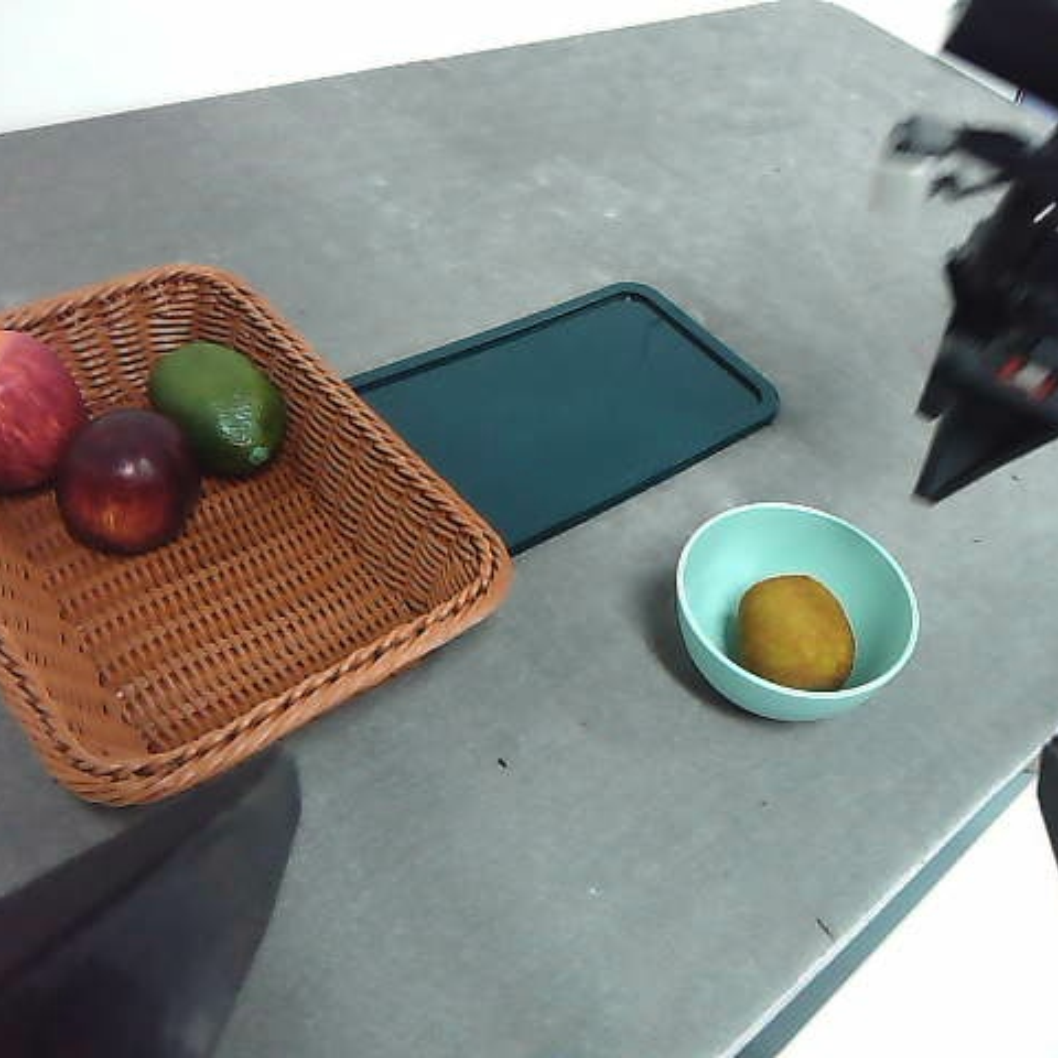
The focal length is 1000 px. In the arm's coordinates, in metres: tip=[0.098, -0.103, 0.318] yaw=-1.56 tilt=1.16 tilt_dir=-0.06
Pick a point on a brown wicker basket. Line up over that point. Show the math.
Brown wicker basket: at (285, 598)
Spot straight below the gripper: below the image
Error right in the image ≈ -0.149 m
Error up in the image ≈ 0.258 m
Image right, in the arm's axes = (cos(yaw), sin(yaw)) = (cos(-1.56), sin(-1.56)) = (0.011, -1.000)
Image up, in the arm's axes = (-sin(yaw), cos(yaw)) = (1.000, 0.011)
Move = error right * image right + error up * image up = -0.149 * (0.011, -1.000) + 0.258 * (1.000, 0.011) = (0.256, 0.152) m
Goal = tip + move = (0.098, -0.103) + (0.256, 0.152) = (0.354, 0.049) m
Distance to move = sqrt(0.256^2 + 0.152^2) = 0.298 m
Lined up before the move (within 0.02 m)? 0.298 >= 0.02, so no
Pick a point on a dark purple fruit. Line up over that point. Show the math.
Dark purple fruit: at (126, 472)
Spot straight below the gripper: below the image
Error right in the image ≈ -0.216 m
Error up in the image ≈ 0.274 m
Image right, in the arm's axes = (cos(yaw), sin(yaw)) = (cos(-1.56), sin(-1.56)) = (0.011, -1.000)
Image up, in the arm's axes = (-sin(yaw), cos(yaw)) = (1.000, 0.011)
Move = error right * image right + error up * image up = -0.216 * (0.011, -1.000) + 0.274 * (1.000, 0.011) = (0.272, 0.219) m
Goal = tip + move = (0.098, -0.103) + (0.272, 0.219) = (0.370, 0.116) m
Distance to move = sqrt(0.272^2 + 0.219^2) = 0.349 m
Lined up before the move (within 0.02 m)? 0.349 >= 0.02, so no
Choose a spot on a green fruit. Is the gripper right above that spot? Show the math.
Green fruit: at (223, 402)
Spot straight below the gripper: below the image
Error right in the image ≈ -0.191 m
Error up in the image ≈ 0.332 m
Image right, in the arm's axes = (cos(yaw), sin(yaw)) = (cos(-1.56), sin(-1.56)) = (0.011, -1.000)
Image up, in the arm's axes = (-sin(yaw), cos(yaw)) = (1.000, 0.011)
Move = error right * image right + error up * image up = -0.191 * (0.011, -1.000) + 0.332 * (1.000, 0.011) = (0.330, 0.195) m
Goal = tip + move = (0.098, -0.103) + (0.330, 0.195) = (0.428, 0.092) m
Distance to move = sqrt(0.330^2 + 0.195^2) = 0.383 m
Lined up (within 0.02 m)? 0.383 >= 0.02, so no
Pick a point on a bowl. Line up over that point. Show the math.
Bowl: at (713, 629)
Spot straight below the gripper: below the image
Error right in the image ≈ 0.062 m
Error up in the image ≈ 0.264 m
Image right, in the arm's axes = (cos(yaw), sin(yaw)) = (cos(-1.56), sin(-1.56)) = (0.011, -1.000)
Image up, in the arm's axes = (-sin(yaw), cos(yaw)) = (1.000, 0.011)
Move = error right * image right + error up * image up = 0.062 * (0.011, -1.000) + 0.264 * (1.000, 0.011) = (0.265, -0.059) m
Goal = tip + move = (0.098, -0.103) + (0.265, -0.059) = (0.363, -0.162) m
Distance to move = sqrt(0.265^2 + (-0.059)^2) = 0.271 m
Lined up before the move (within 0.02 m)? 0.271 >= 0.02, so no
